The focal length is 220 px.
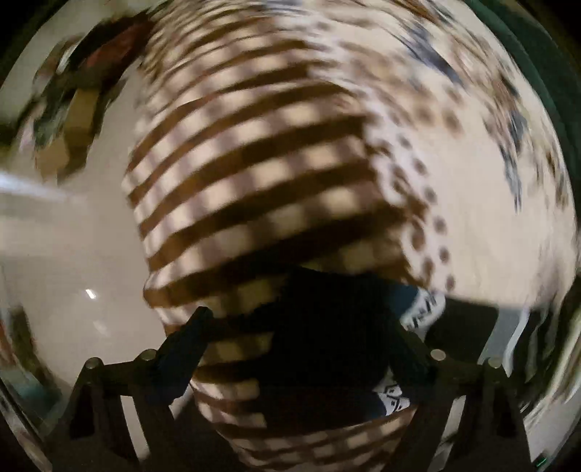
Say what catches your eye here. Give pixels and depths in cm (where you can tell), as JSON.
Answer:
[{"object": "brown-and-cream checked cloth", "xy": [254, 174], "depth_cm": 11.9}, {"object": "pale floral sheet", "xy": [483, 203], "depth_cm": 11.8}, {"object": "shiny pale floor", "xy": [73, 254]}]

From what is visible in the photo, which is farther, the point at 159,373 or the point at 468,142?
the point at 468,142

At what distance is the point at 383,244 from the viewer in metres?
0.121

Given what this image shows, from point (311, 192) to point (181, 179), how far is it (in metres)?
0.084

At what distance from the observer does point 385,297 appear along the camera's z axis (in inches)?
4.72

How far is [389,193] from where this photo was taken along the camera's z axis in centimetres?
12.3

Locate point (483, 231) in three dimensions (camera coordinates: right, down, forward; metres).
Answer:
(0.140, -0.009, 0.119)

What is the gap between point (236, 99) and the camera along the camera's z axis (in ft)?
0.392

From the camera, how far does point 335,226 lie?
120 mm

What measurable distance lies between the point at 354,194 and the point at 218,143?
0.088m

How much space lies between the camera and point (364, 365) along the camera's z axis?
0.110m

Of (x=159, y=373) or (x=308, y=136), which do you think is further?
(x=308, y=136)

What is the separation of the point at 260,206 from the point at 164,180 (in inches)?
3.10

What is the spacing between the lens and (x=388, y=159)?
123 mm

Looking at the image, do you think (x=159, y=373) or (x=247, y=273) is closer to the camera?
(x=159, y=373)

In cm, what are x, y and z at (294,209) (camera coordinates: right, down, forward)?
(0.0, -1.9, 11.9)

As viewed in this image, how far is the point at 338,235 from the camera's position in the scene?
0.393ft

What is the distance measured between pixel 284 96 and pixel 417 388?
0.165 meters
